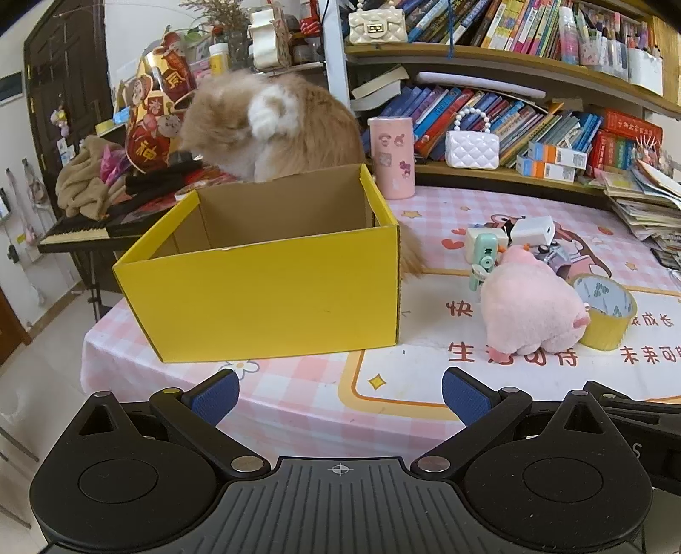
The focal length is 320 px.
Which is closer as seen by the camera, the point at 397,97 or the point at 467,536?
the point at 467,536

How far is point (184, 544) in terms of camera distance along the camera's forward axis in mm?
35

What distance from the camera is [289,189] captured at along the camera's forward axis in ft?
1.335

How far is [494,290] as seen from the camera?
0.248 meters

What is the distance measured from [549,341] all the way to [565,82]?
2.519ft

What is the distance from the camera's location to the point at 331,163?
1.577ft

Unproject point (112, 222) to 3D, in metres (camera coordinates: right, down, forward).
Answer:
(-0.551, -0.171, 0.602)

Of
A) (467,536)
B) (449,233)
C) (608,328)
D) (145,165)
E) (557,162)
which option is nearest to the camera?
(467,536)

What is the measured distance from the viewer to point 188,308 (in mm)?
241

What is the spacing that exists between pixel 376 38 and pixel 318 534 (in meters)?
0.754

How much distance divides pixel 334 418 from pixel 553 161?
2.369 feet

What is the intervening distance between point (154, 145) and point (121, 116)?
1.291 feet

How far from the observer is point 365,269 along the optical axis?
0.795ft

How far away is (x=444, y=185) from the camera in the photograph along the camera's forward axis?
2.267 feet

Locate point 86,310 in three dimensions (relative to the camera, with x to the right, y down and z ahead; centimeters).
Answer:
(-183.2, 11.6, 172.9)

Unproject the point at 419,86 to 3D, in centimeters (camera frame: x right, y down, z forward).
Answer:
(18.6, -50.0, 63.2)

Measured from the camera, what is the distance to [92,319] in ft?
5.315

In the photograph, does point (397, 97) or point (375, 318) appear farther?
point (397, 97)

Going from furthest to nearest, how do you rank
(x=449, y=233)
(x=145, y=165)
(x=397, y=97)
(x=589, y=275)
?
1. (x=145, y=165)
2. (x=397, y=97)
3. (x=449, y=233)
4. (x=589, y=275)

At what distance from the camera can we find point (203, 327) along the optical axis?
0.254m

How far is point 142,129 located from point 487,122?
91.9 centimetres

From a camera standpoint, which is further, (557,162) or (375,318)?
(557,162)

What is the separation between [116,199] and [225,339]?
86.5 cm
